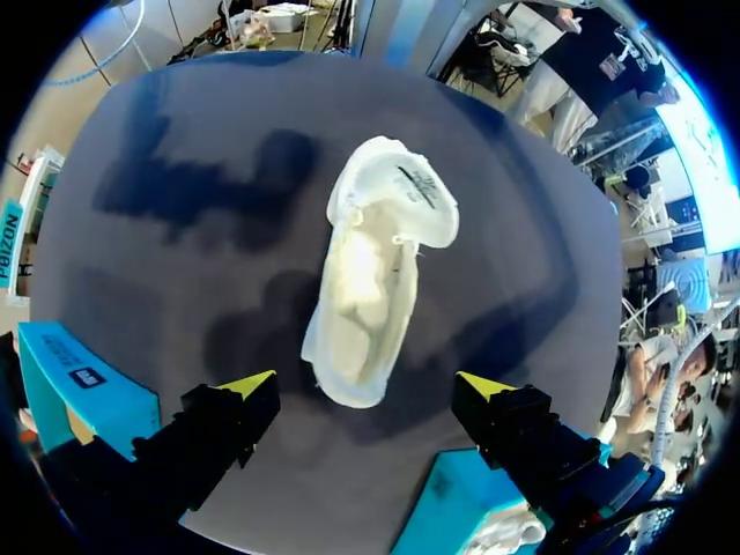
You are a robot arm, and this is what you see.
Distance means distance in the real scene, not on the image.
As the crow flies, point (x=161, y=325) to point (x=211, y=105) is 35.5 cm.
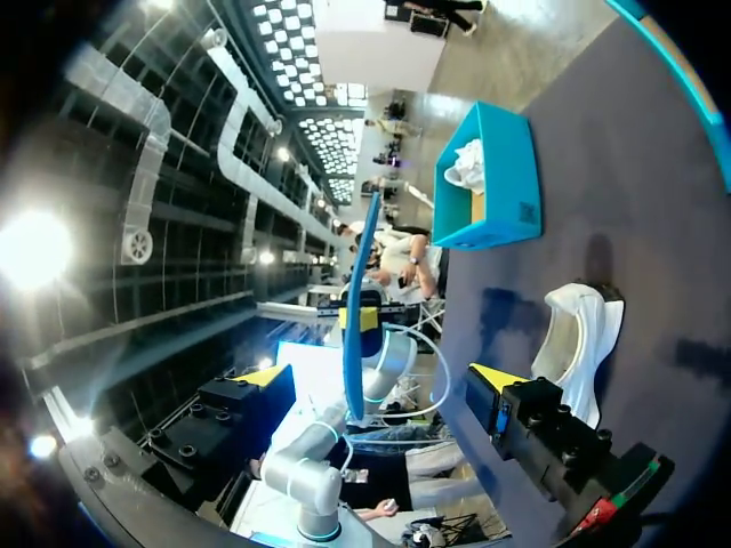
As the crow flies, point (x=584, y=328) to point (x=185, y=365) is 615.7 cm.
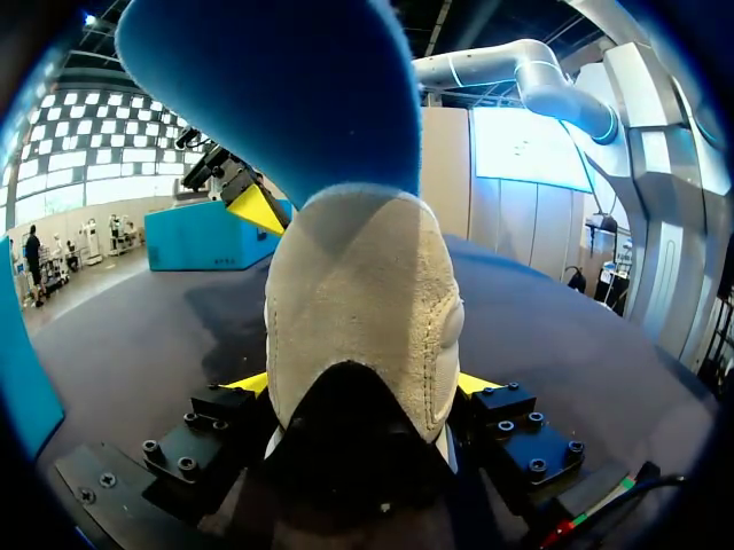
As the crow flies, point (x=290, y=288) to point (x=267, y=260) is 47.3 cm.
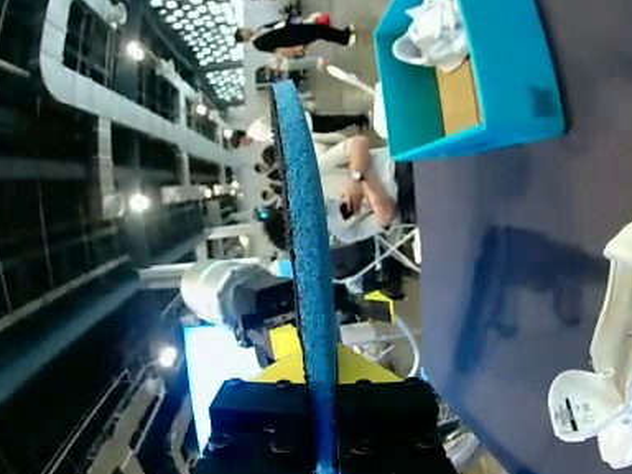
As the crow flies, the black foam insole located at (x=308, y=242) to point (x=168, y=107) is 840.2 cm.
